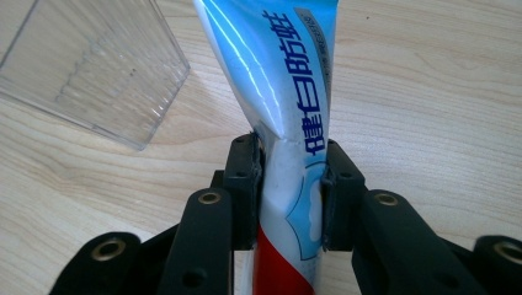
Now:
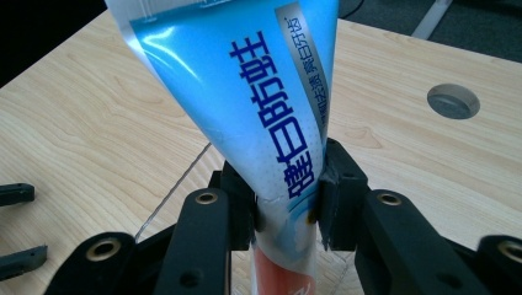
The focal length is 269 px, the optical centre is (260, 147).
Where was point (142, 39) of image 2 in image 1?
moved
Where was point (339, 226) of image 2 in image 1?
on the gripper
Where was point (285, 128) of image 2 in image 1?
moved
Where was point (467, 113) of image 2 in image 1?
out of view
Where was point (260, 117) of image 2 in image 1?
moved
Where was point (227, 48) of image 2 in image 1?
moved
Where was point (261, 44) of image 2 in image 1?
moved
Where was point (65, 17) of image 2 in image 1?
out of view
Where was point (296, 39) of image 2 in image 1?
moved
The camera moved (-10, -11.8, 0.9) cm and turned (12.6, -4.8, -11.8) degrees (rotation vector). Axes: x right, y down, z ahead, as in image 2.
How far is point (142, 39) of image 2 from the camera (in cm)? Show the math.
Same point in image 1: it moved, so can't triangulate
Depth by eye ≈ 5.7 cm
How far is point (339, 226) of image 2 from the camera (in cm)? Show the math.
Same point in image 1: it moves with the camera, so can't triangulate
Depth by eye ≈ 8.0 cm
